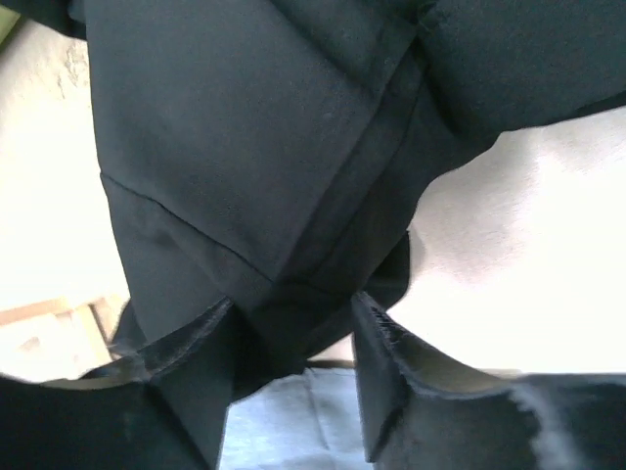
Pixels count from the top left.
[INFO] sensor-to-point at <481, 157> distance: 18.4 centimetres
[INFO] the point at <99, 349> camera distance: 32.5 centimetres
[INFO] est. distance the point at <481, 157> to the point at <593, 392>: 16.9 centimetres
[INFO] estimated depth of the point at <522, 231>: 18.0 centimetres
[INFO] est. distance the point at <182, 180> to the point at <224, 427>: 8.1 centimetres
